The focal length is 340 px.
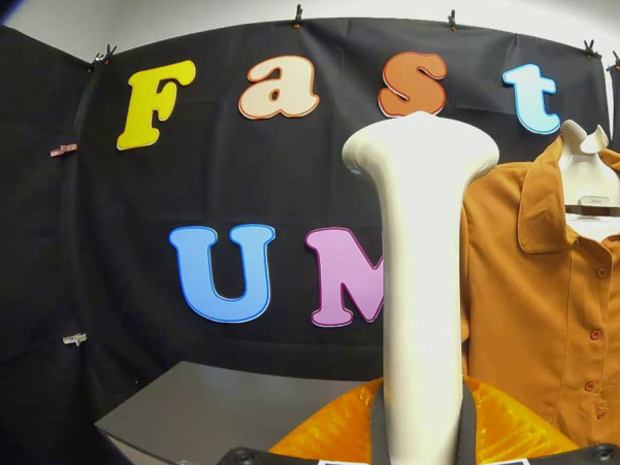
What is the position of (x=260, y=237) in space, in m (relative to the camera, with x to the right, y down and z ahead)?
(-0.140, 0.016, 0.937)

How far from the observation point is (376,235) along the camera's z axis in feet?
2.977

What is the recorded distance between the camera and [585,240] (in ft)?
0.979

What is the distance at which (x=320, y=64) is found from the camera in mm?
908

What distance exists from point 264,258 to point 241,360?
0.367m

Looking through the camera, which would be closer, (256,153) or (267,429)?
(267,429)

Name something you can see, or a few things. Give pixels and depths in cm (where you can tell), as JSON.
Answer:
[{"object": "white hanger", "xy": [591, 191]}, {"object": "shirt", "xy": [574, 304], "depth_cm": 30.5}, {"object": "booth wall", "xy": [17, 262]}, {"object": "garment steamer", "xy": [421, 281], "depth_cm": 11.8}]

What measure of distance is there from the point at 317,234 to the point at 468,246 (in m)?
0.594

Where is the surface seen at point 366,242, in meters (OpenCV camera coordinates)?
(0.153, 0.032, 0.911)

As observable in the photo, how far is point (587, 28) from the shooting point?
0.777 m

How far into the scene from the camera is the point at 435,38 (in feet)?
2.816

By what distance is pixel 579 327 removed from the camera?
0.300m

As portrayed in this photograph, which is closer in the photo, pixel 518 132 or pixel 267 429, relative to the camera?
pixel 267 429

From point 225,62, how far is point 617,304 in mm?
1187

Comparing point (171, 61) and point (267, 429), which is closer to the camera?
point (267, 429)

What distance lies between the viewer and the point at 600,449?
0.043 m

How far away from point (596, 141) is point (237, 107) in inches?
35.61

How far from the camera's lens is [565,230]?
30.2 centimetres
